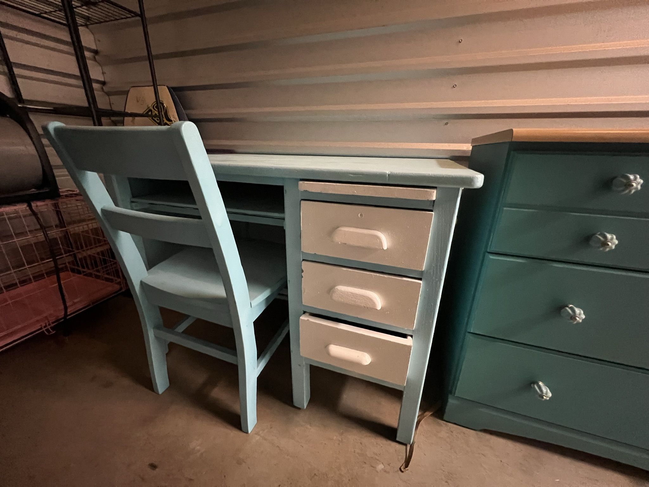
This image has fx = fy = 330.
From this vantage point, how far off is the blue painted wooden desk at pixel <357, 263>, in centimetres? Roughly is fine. 86 cm
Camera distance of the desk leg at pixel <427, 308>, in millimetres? 844 mm
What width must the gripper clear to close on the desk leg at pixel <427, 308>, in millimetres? 45 mm
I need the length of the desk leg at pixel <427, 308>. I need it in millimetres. 659 mm
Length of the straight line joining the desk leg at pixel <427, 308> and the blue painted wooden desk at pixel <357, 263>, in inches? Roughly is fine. 8 in
